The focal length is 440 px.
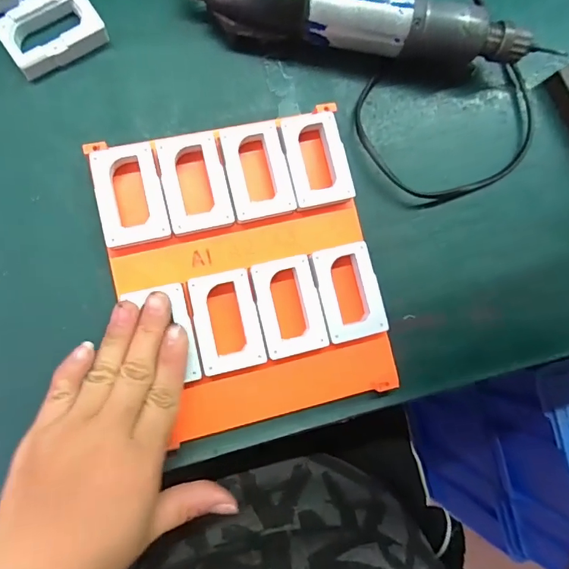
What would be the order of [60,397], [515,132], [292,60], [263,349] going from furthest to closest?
[515,132] → [292,60] → [263,349] → [60,397]

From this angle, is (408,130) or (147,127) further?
(408,130)

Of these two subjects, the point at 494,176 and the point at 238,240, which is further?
the point at 494,176

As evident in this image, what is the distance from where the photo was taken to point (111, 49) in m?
0.289

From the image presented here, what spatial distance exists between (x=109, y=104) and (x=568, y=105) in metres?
0.332

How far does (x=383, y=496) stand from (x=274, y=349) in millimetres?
180

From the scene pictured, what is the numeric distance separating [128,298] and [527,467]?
789mm

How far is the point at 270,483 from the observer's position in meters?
0.343

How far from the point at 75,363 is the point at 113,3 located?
0.787ft

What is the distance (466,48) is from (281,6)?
0.126 metres

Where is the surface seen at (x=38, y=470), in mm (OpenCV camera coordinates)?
(-121, 91, 216)

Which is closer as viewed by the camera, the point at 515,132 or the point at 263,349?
the point at 263,349

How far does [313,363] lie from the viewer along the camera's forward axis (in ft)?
0.985

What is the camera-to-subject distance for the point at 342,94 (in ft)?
1.024

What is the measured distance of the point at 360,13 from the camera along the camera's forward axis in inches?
10.86

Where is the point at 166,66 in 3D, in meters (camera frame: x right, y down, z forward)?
(-0.081, -0.150, 0.295)

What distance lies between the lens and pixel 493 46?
29.8cm

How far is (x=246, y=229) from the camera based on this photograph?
0.943ft

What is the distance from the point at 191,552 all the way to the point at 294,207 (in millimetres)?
238

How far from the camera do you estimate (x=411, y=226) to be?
0.316m

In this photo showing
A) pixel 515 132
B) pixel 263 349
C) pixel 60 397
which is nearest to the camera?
pixel 60 397

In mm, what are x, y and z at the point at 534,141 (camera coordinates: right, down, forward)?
(186, -107, 334)

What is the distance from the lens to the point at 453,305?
0.313 meters
